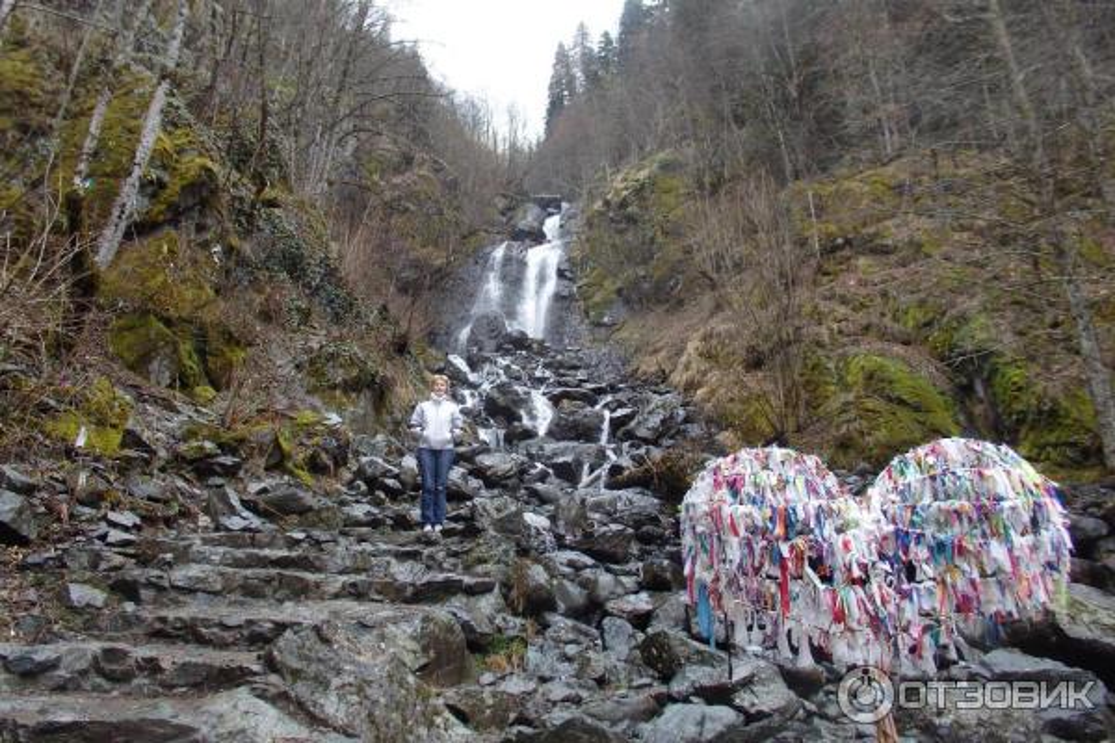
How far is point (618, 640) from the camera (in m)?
5.12
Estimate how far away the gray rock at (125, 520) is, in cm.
491.0
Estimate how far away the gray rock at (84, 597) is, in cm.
383.8
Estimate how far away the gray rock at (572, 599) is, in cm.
565.2
